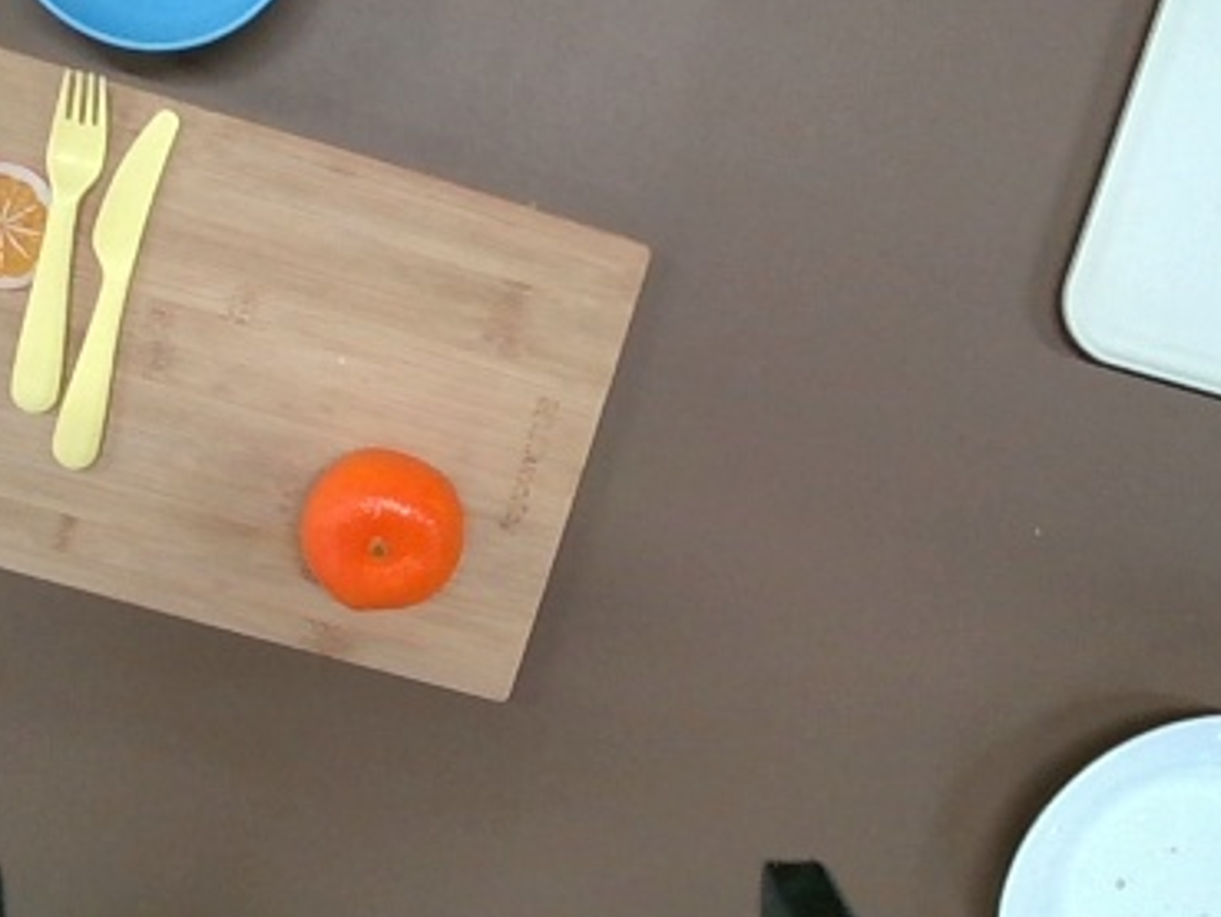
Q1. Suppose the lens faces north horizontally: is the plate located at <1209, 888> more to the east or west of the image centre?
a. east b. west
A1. a. east

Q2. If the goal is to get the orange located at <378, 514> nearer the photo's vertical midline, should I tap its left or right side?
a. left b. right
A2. a. left

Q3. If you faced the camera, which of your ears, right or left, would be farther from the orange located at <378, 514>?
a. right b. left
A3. b. left

